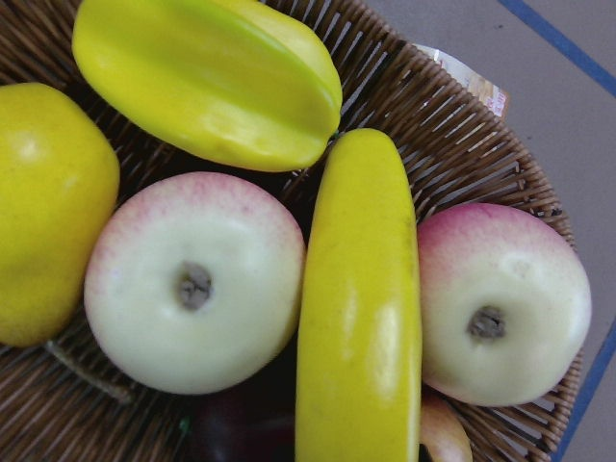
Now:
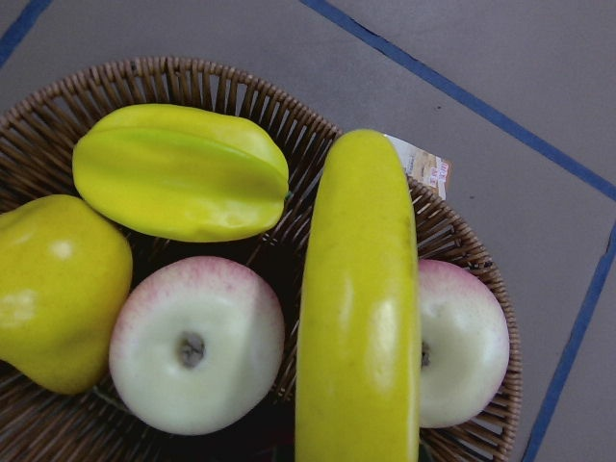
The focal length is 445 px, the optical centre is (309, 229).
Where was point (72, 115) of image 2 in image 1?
out of view
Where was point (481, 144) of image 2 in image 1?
[546, 75]
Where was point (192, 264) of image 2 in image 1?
[196, 178]
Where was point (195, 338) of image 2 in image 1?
[200, 272]
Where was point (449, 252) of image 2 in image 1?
[507, 196]
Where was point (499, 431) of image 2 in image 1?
[550, 407]
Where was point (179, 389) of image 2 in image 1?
[175, 336]
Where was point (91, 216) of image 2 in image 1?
[68, 108]
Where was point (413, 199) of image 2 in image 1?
[472, 127]
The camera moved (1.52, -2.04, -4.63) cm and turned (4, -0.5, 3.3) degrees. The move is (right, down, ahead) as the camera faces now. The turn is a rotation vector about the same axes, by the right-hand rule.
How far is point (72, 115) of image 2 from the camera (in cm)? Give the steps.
Match in image 1: out of view, so can't triangulate
Depth ≈ 23.2 cm
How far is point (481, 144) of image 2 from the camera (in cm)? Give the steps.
Match in image 1: (546, 75)
Lens distortion: small
With the camera's turn undone = (546, 75) rotated by (-4, 0.5, -3.3) degrees = (537, 95)
Shift in x = 537 - 481 = 56 px
Pixels from centre = 537 - 309 = 228 px
Depth = (focal length * move right - pixels from centre * move ahead) / shift = (445 * 1.52 - 228 * (-4.63)) / 56 = (676.4 - (-1055.64)) / 56 = 1732.04 / 56 = 30.9 cm
